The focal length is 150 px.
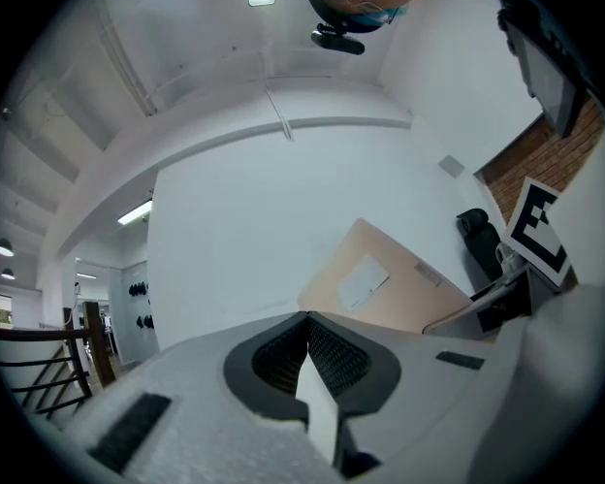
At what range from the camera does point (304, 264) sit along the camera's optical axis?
0.65 m

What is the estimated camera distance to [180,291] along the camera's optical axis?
578mm

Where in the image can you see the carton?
[383, 284]

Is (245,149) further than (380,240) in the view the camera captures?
Yes

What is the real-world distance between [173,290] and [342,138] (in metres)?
1.41

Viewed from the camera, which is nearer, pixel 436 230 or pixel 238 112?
pixel 436 230

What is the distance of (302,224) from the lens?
2.298 feet

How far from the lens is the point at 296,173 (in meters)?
0.79

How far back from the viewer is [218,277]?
2.004 ft

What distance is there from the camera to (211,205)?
2.336 feet

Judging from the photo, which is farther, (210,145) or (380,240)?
(210,145)

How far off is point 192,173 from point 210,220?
42.4cm

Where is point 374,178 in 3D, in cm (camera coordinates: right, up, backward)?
(44.9, 39.4, -81.3)

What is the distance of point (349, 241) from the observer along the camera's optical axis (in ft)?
0.88

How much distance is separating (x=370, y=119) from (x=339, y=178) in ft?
2.64

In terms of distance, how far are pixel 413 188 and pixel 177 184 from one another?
1566 mm

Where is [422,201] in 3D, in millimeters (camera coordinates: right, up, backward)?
(801, 272, -794)

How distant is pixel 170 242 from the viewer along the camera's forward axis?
64.0 cm
